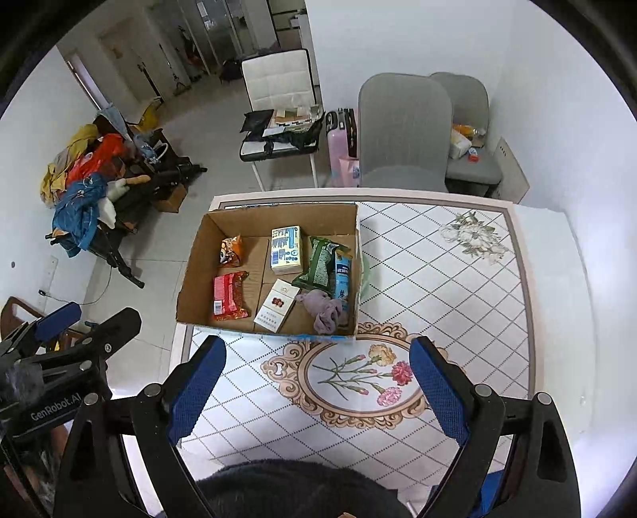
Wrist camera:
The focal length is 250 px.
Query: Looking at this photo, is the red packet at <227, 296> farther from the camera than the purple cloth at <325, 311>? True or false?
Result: true
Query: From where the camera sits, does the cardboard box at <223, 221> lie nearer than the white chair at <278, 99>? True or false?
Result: true
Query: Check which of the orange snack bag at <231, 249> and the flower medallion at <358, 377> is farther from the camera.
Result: orange snack bag
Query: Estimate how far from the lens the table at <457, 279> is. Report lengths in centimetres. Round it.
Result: 48
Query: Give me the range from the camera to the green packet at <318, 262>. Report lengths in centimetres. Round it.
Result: 48
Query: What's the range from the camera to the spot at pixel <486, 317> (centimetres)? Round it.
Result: 44
